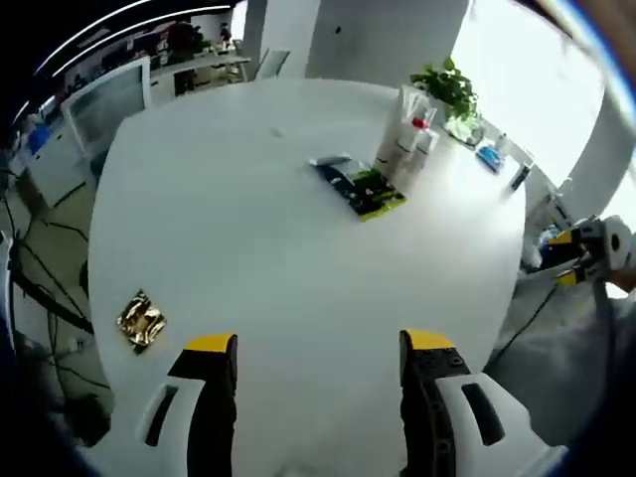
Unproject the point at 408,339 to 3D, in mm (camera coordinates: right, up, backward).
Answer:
(44, -51, -92)

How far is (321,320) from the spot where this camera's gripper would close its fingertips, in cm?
9.2

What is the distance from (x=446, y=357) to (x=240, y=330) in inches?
7.24

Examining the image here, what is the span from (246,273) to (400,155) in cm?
29.9

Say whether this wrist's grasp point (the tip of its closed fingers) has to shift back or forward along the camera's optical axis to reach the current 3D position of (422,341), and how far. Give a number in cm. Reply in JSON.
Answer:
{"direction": "back", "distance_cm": 3.6}

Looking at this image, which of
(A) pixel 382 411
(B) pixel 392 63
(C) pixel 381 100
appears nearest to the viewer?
(A) pixel 382 411

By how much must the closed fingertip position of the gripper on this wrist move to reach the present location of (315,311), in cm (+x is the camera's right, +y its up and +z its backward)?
(-0.4, -2.7, -9.0)

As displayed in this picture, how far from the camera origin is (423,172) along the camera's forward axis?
1.450 feet

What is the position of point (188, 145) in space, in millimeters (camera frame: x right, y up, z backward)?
(-288, 200, -356)

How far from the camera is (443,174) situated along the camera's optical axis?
46.7cm

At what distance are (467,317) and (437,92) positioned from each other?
1.011 meters

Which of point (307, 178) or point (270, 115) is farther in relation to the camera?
point (270, 115)

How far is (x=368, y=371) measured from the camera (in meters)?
0.183

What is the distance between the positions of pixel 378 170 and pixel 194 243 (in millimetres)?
332

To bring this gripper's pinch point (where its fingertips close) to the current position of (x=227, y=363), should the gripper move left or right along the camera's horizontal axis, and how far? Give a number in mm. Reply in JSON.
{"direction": "left", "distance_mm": 40}

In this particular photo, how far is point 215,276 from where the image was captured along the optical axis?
21.4cm

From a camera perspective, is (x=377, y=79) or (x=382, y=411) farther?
(x=377, y=79)

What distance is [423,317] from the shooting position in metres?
0.228

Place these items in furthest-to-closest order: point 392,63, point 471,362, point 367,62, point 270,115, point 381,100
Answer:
1. point 367,62
2. point 392,63
3. point 381,100
4. point 270,115
5. point 471,362

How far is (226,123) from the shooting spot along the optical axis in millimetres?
428

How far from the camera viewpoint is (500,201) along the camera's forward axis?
1.596ft

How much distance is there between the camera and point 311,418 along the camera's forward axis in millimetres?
145

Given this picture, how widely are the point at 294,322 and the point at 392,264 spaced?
0.479ft

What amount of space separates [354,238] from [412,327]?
5.46 inches

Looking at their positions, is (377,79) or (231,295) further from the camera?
(377,79)

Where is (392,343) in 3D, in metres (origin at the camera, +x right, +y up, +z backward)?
(0.078, -0.116, -0.205)

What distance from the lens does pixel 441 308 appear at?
0.239 metres
